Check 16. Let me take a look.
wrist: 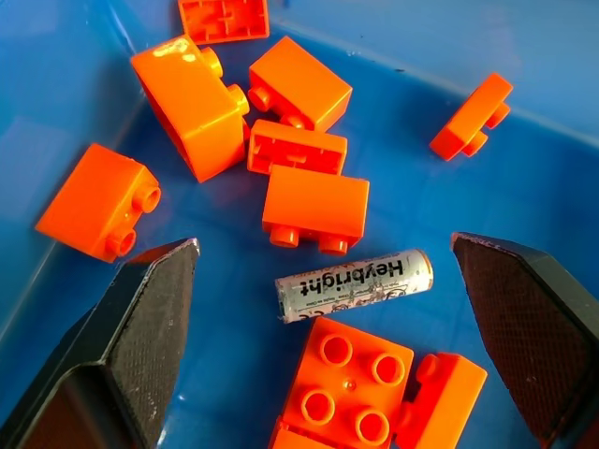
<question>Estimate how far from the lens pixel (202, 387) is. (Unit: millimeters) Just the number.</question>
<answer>113</answer>
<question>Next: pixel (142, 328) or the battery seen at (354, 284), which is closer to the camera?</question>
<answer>pixel (142, 328)</answer>
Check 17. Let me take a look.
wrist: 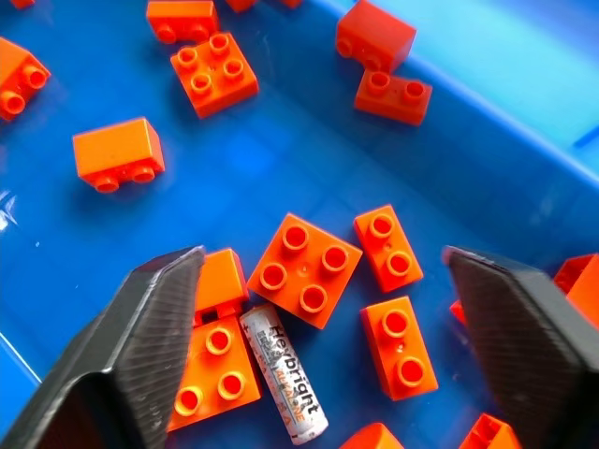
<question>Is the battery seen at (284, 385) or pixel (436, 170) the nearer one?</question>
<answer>battery seen at (284, 385)</answer>
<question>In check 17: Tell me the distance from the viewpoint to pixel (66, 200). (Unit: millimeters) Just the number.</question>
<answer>162</answer>
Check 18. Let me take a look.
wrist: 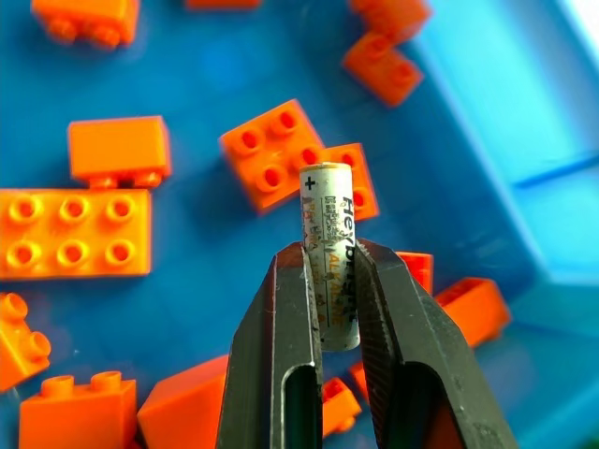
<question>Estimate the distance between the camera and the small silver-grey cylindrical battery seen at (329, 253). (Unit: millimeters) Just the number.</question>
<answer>94</answer>
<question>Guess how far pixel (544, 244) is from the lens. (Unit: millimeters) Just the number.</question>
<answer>156</answer>
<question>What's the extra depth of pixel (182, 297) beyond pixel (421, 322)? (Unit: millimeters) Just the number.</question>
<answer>69</answer>
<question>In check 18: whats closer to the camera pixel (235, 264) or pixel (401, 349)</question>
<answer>pixel (401, 349)</answer>
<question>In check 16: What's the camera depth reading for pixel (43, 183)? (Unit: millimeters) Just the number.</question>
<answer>106</answer>
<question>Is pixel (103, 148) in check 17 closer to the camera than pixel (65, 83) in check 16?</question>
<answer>No</answer>
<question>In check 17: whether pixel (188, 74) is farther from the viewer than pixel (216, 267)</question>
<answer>Yes</answer>
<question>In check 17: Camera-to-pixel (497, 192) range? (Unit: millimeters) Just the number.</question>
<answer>151</answer>
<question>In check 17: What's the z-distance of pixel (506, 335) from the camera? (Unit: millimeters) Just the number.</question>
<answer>74</answer>
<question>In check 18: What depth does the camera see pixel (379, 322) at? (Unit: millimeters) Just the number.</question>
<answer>69</answer>
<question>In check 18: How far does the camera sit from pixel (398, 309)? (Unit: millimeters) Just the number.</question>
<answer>68</answer>
